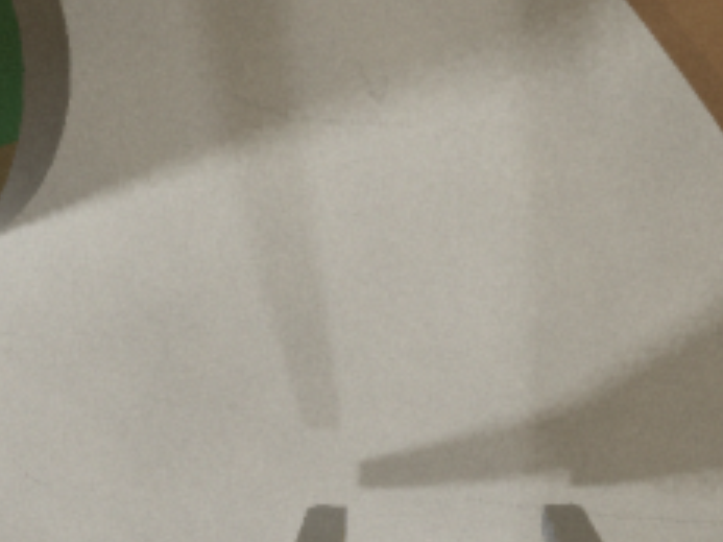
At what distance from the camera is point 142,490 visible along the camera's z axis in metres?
0.12

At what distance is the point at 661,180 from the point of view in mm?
101

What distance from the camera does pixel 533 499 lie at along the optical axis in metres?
0.12

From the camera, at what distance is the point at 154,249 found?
4.26 inches

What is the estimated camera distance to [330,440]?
11.7 centimetres

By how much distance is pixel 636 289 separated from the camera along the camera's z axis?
0.350ft

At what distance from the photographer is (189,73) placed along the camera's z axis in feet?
0.33

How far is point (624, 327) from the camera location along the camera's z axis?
4.28 inches

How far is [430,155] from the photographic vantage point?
10.2 cm
